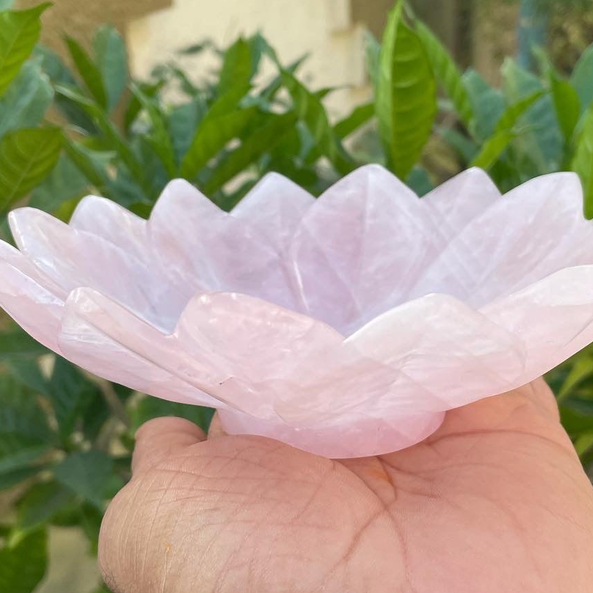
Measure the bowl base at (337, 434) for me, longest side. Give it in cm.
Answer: ~4.8 centimeters
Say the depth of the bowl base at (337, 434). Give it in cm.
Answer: ~26.8 centimeters
